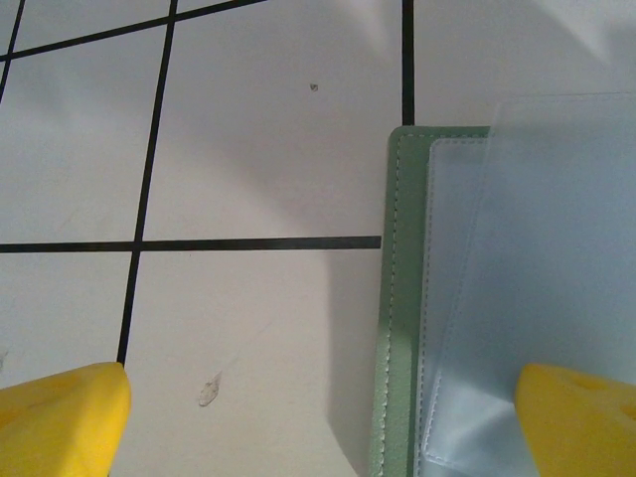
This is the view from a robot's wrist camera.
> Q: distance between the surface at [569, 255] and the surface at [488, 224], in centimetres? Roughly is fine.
2 centimetres
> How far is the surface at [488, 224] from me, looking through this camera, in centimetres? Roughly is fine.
11 centimetres
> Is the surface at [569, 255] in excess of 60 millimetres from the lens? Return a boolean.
true
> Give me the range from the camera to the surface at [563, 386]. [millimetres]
78 millimetres
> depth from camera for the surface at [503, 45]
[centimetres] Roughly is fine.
12 centimetres
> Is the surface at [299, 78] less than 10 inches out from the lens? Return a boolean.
true
